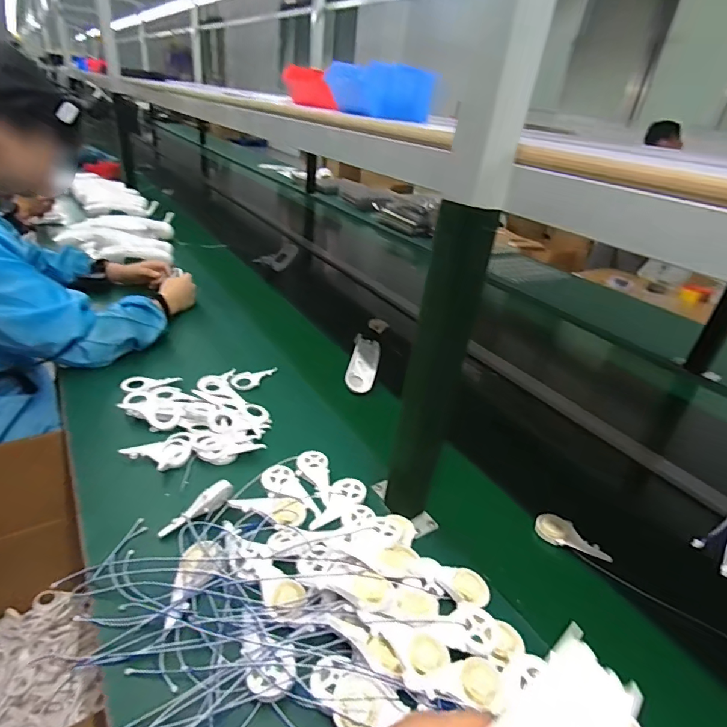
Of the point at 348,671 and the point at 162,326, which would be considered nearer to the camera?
the point at 348,671

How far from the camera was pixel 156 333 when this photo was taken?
2.932ft

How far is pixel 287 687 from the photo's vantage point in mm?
391

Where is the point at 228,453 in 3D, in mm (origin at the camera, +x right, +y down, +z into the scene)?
(-197, 131, 646)

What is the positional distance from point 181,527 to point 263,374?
37.4 cm

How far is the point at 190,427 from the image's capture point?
2.292 feet

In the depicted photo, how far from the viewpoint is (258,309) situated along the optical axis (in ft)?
4.422

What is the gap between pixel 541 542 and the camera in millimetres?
607

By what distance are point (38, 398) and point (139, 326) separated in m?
0.267

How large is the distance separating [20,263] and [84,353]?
0.172 m

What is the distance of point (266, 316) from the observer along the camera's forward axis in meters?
1.339

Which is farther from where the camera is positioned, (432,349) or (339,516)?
(339,516)

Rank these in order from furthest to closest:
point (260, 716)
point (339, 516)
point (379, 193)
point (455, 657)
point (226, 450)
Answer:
point (379, 193) → point (226, 450) → point (339, 516) → point (455, 657) → point (260, 716)

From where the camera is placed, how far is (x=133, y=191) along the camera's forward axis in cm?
211.3

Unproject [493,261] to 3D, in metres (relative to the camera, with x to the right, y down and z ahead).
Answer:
(0.530, -0.413, 1.815)

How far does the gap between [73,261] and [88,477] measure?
569 mm

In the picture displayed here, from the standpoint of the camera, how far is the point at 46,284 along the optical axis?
0.767 metres

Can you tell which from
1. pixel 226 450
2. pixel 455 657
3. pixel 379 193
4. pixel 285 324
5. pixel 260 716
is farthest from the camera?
pixel 379 193

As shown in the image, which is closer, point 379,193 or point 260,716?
point 260,716

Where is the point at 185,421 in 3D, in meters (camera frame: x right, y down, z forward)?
(-0.281, 0.092, 0.701)

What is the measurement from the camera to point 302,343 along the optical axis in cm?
132.3

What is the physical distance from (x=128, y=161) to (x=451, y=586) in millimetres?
2276

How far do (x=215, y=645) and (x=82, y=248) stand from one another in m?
1.143
